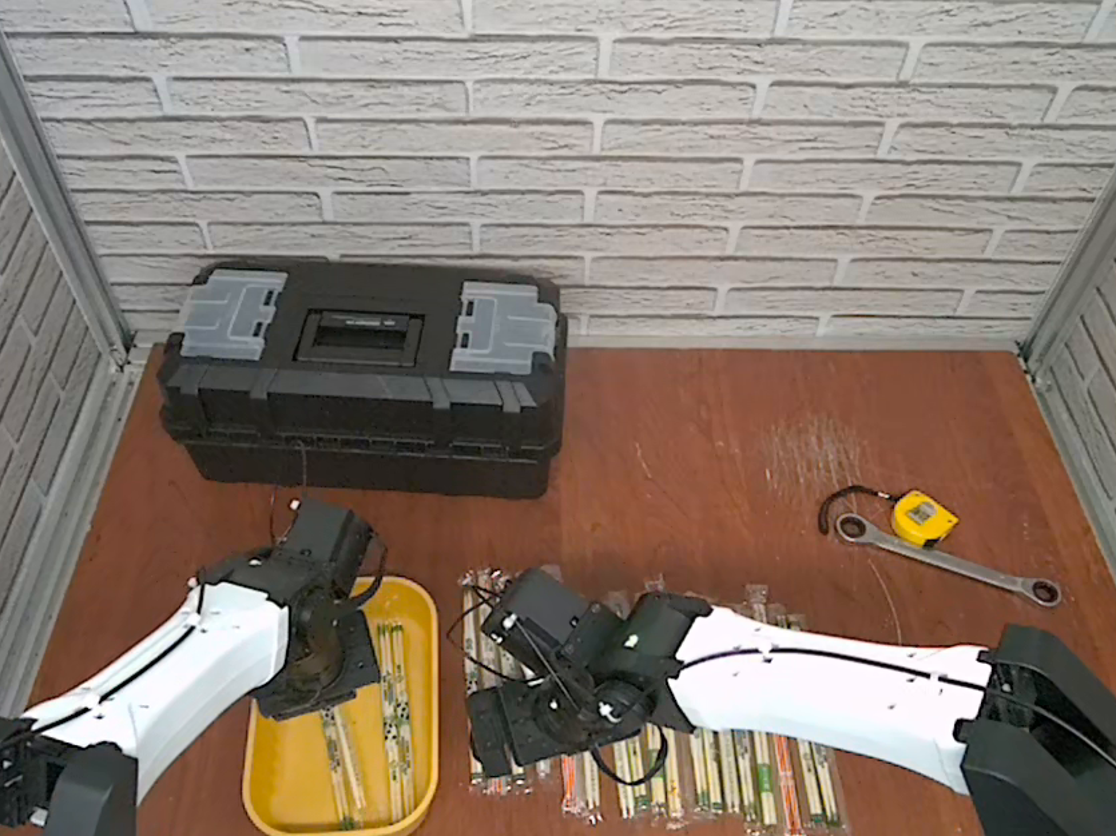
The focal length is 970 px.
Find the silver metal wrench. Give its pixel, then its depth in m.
(858, 530), 1.053 m
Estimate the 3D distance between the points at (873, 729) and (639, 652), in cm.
15.2
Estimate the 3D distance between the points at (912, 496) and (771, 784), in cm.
37.3
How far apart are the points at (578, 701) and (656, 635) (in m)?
0.11
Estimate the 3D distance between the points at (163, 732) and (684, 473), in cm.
70.8
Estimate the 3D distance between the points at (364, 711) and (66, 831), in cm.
51.4
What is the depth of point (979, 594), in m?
1.01
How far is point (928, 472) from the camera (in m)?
1.11
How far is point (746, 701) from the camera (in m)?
0.56
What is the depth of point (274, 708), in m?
0.79
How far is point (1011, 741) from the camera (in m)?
0.46
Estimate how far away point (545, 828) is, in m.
0.86
